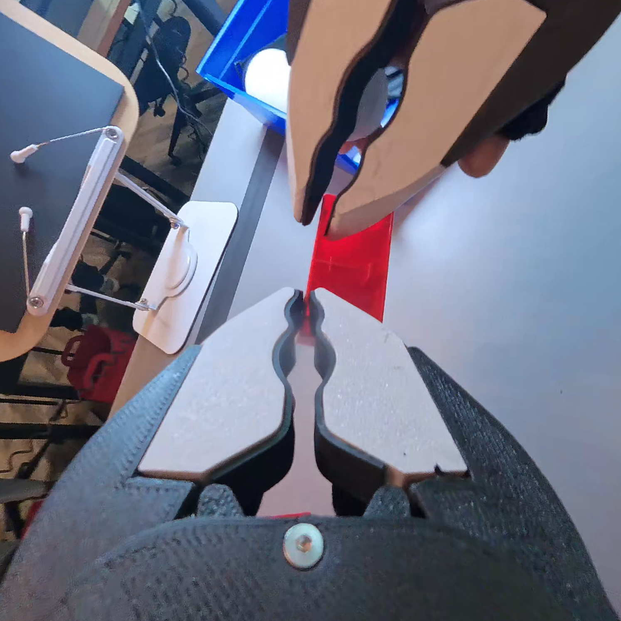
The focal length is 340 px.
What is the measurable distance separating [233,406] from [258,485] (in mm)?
18

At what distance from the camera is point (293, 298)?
0.384 ft

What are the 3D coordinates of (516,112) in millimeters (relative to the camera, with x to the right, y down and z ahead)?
(59, -57, 98)

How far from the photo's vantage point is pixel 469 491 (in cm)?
6.1

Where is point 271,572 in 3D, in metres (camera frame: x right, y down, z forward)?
(-0.006, 0.037, 0.046)

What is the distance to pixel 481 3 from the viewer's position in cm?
9.3

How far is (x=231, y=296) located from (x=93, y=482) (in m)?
0.36

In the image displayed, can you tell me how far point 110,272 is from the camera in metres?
2.45

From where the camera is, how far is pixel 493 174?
0.27 m

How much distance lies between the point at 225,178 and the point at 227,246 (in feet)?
0.42

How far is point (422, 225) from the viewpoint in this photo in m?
0.29

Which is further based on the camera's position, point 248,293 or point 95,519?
point 248,293

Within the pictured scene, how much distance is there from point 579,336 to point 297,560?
0.735 feet

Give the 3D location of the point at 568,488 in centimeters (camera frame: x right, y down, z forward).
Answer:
(14.2, 9.8, 18.6)

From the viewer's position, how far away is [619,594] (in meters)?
0.16

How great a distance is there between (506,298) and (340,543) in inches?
9.02

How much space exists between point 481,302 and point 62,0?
2758 millimetres

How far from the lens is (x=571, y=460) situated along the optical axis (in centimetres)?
18.9

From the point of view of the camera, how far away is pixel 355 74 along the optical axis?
11.4 cm
